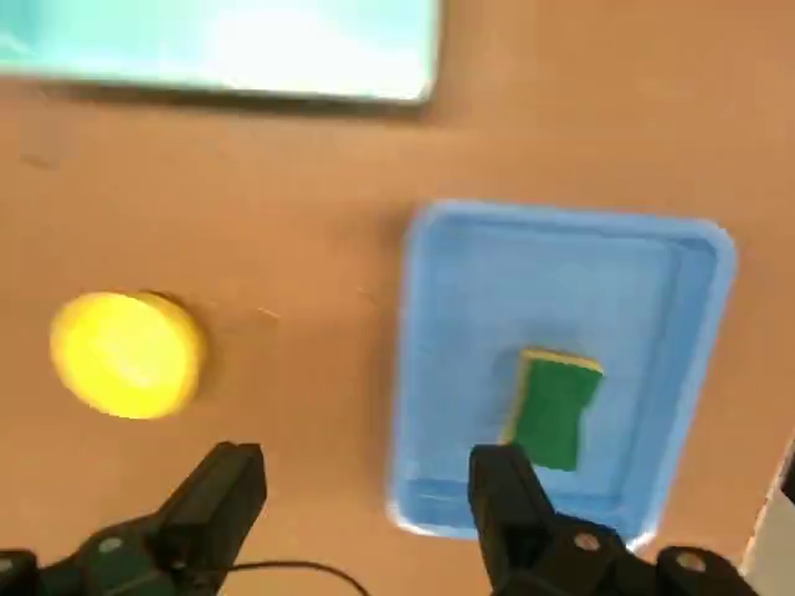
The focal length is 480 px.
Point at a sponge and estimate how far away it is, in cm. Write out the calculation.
Location: (553, 402)
Edge pixels: (540, 465), (564, 354)
Size in the image = √((564 - 540)² + (465 - 354)²) = 114 px
Real size ≈ 10.6 cm
Distance from the camera = focal length × real size / size in the image = 480 × 10.6 / 114 = 44.6 cm
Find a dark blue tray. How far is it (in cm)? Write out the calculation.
Location: (435, 374)
Edge pixels: (397, 364), (700, 388)
Size in the image = √((700 - 397)² + (388 - 364)²) = 304 px
Real size ≈ 26.1 cm
Distance from the camera = focal length × real size / size in the image = 480 × 26.1 / 304 = 41.2 cm
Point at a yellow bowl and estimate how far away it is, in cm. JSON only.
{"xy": [126, 354], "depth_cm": 44.7}
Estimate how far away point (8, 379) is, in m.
0.485
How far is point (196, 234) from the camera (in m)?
0.426
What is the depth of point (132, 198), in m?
0.420
